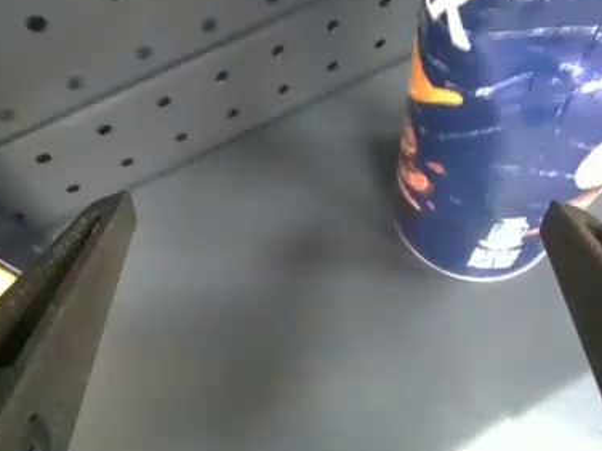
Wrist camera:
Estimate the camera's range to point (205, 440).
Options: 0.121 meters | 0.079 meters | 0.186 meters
0.186 meters
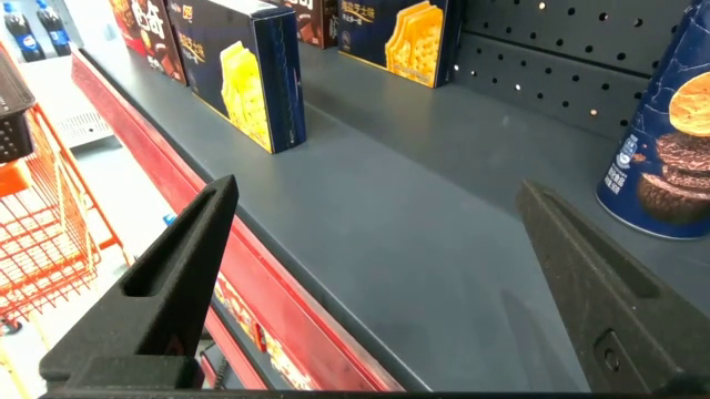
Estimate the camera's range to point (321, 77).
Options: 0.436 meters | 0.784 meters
0.436 meters
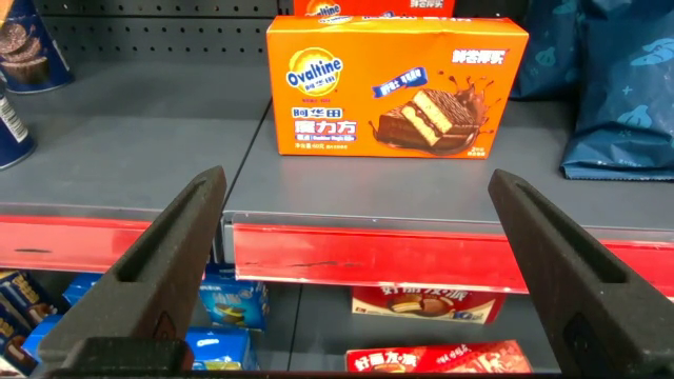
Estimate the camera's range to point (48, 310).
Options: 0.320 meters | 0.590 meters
0.590 meters
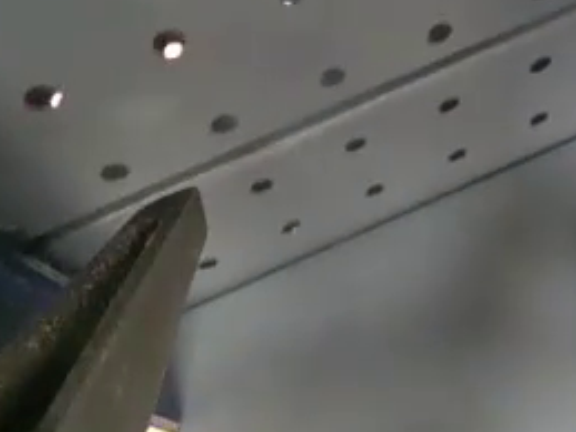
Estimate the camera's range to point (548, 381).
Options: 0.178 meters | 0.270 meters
0.178 meters
